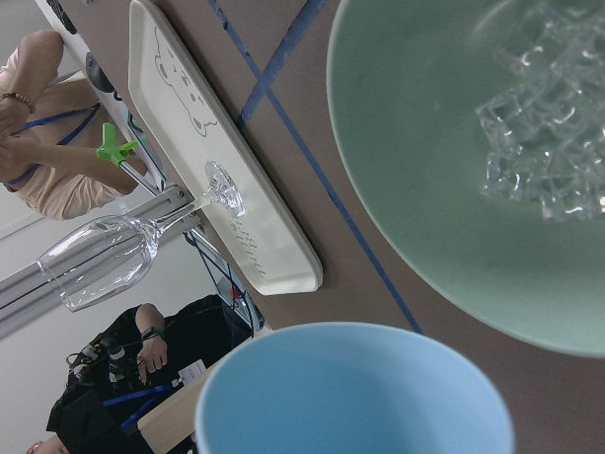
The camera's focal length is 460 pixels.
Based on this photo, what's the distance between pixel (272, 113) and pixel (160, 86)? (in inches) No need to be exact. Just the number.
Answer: 9
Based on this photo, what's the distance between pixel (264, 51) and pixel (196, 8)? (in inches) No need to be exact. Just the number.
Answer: 3
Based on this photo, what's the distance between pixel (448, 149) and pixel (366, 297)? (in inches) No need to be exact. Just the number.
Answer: 8
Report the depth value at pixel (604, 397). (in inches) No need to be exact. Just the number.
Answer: 9
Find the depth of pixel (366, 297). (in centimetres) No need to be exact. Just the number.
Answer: 38
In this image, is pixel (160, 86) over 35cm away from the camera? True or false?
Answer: True.
